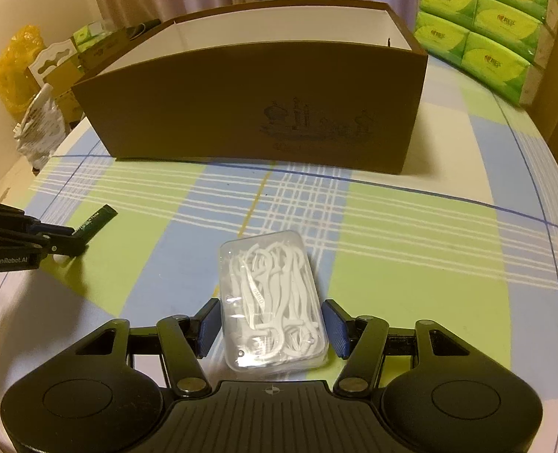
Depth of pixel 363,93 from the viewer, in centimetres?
approximately 17.8 cm
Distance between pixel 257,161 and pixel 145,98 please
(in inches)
approximately 5.0 in
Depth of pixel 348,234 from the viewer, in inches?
approximately 8.2 in
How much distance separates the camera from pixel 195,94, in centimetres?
approximately 20.9 cm
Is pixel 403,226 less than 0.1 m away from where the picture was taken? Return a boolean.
false
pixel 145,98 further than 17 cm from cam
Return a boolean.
true
